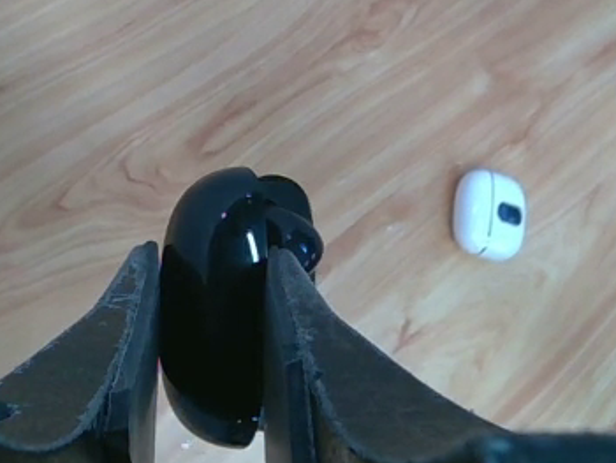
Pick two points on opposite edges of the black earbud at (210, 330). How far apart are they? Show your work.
True size ≈ 4.9 cm
Edges: (179, 416), (268, 177)
Size in the image = √((268 − 179)² + (416 − 177)²) = 255 px
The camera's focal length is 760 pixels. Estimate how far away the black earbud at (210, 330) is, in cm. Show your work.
Depth = focal length × true size / size in the image = 760 × 4.9 / 255 = 14.6 cm
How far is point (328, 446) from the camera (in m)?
0.076
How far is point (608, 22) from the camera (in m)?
0.561
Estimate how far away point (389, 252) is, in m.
0.454
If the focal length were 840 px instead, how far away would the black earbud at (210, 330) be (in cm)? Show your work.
Depth = focal length × true size / size in the image = 840 × 4.9 / 255 = 16.1 cm
